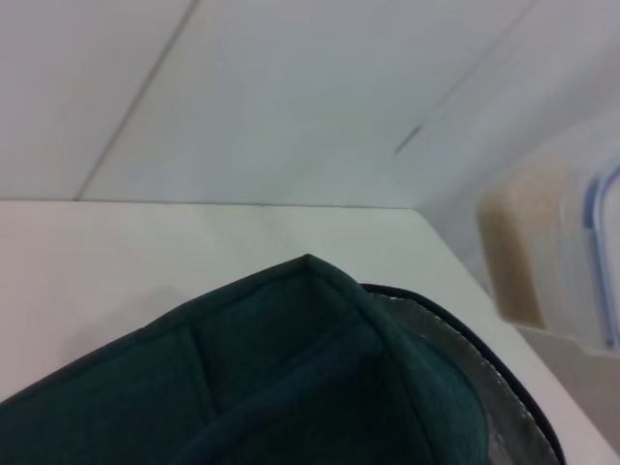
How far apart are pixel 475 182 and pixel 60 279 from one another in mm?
717

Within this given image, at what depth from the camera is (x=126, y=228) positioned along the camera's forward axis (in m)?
0.504

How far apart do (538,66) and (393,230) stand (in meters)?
0.280

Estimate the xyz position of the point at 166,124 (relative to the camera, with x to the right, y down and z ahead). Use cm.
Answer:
(-10.8, -8.7, 46.3)

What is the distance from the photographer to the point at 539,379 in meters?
0.820

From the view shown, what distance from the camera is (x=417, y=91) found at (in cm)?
62.8

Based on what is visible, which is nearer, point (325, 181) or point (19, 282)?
point (19, 282)

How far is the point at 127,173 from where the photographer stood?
1.604ft

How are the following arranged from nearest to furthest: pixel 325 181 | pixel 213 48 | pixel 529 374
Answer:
pixel 213 48
pixel 325 181
pixel 529 374

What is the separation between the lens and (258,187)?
622 millimetres

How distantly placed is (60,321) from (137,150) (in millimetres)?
147

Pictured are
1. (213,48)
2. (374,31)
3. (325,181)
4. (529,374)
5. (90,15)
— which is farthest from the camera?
(529,374)

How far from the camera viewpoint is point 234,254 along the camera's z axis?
1.893ft

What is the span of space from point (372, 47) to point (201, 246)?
0.237 m

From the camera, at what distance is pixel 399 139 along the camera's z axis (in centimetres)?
70.1

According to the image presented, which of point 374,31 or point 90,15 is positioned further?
point 374,31

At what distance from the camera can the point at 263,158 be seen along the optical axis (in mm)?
578

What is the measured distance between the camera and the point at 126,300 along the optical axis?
1.478 feet

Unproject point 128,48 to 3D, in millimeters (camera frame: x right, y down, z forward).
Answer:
(-113, -121, 385)

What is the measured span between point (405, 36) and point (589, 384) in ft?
3.532

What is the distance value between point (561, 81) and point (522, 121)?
0.239 ft

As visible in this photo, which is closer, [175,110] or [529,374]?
[175,110]

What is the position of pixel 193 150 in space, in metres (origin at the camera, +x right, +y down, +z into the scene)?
(-0.095, -0.073, 0.509)
